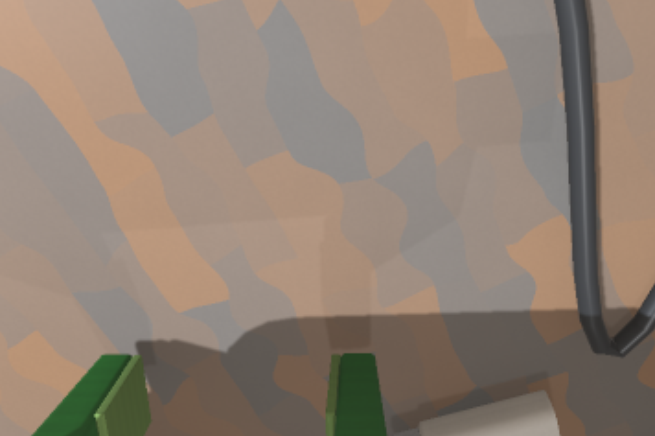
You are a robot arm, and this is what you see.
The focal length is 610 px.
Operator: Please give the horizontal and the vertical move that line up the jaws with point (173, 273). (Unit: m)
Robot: 0.013 m to the left, 0.023 m up
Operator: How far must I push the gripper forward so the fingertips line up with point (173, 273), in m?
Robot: 0.006 m
